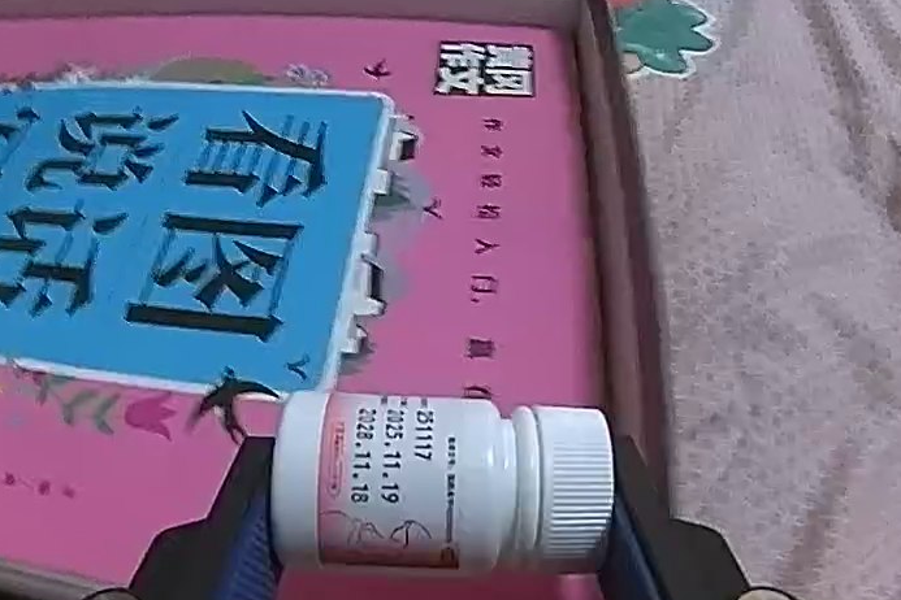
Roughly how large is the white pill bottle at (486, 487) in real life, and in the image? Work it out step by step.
Real span ≈ 4.4 cm
Opposite edges: (272, 479), (612, 492)
Span in pixels = sqrt((612 - 272)^2 + (492 - 479)^2) = 340 px
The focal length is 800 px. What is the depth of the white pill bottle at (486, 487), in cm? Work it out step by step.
Distance from the camera = focal length * real span / span in pixels = 800 * 4.4 / 340 = 10.4 cm
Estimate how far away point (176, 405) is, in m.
0.163
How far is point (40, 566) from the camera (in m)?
0.134
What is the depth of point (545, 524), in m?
0.097
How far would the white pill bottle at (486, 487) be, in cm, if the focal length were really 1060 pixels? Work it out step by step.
Distance from the camera = focal length * real span / span in pixels = 1060 * 4.4 / 340 = 13.7 cm
